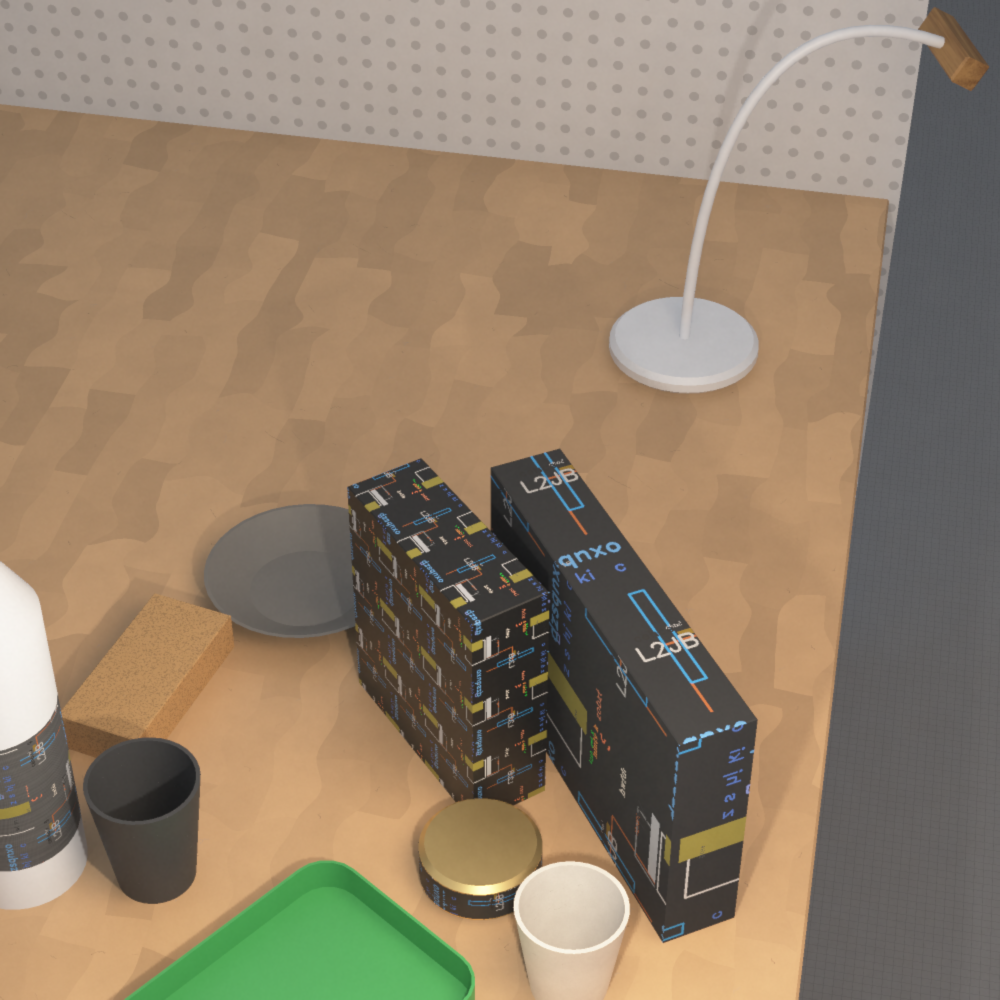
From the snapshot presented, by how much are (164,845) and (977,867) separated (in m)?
1.184

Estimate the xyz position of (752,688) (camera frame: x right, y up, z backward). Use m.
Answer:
(0.192, -0.143, -1.567)

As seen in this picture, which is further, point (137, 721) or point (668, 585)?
point (668, 585)

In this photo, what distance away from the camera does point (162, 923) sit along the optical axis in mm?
1396

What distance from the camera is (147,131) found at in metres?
2.202

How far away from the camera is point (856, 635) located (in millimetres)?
2545

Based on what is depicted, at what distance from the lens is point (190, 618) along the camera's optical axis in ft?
5.167

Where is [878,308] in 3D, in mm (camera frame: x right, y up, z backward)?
(401, 203, -2186)

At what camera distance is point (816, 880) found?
7.384 feet

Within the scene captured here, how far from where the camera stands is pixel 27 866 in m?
1.380

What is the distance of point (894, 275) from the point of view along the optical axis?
3150 mm

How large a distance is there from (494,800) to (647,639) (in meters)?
0.188

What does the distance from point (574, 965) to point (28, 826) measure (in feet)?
1.218

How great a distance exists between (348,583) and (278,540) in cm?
7.5

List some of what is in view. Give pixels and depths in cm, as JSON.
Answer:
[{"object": "box", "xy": [632, 702], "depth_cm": 131.6}]

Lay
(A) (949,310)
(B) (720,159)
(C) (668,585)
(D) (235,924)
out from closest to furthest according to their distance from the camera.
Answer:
(D) (235,924) < (C) (668,585) < (B) (720,159) < (A) (949,310)

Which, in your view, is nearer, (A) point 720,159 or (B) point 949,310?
(A) point 720,159

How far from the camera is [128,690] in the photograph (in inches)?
59.69
